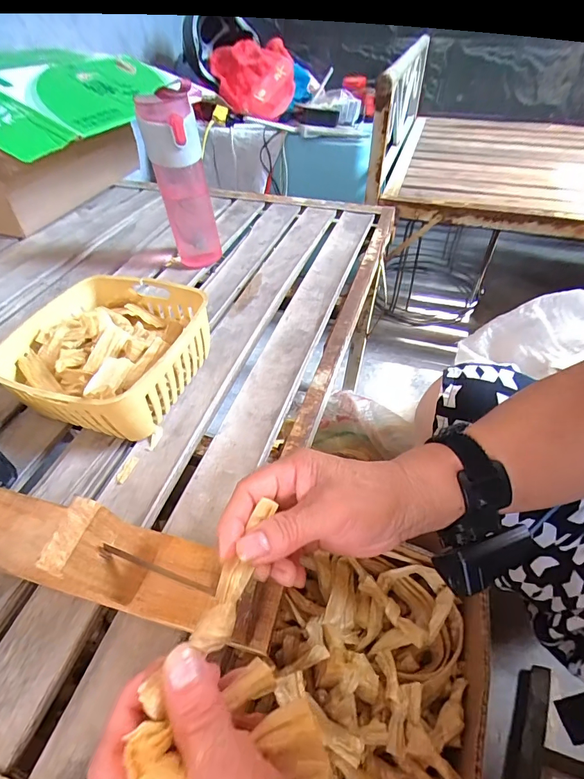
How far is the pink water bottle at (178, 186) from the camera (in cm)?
57.0
